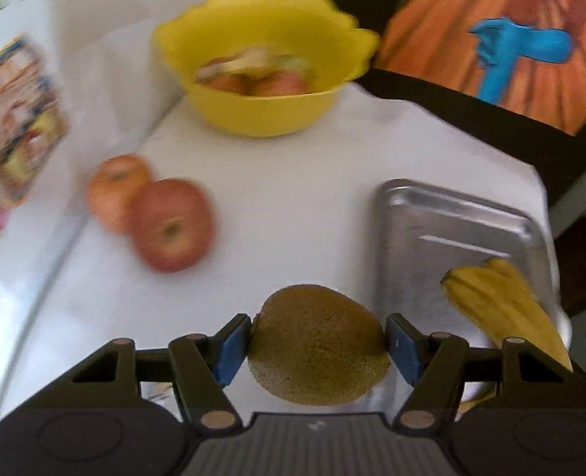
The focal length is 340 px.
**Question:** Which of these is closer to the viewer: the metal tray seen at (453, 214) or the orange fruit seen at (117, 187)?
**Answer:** The nearer one is the orange fruit.

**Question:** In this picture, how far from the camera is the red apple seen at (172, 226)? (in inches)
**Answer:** The red apple seen at (172, 226) sits about 9.0 inches away.

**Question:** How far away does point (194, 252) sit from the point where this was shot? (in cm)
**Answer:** 23.8 centimeters, roughly.

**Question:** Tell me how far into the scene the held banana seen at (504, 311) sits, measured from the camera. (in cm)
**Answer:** Roughly 14.7 centimeters.

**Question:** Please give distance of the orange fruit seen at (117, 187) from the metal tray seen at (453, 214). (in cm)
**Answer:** Roughly 32.1 centimeters.

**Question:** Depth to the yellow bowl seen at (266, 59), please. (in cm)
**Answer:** About 26.8 centimeters from the camera.

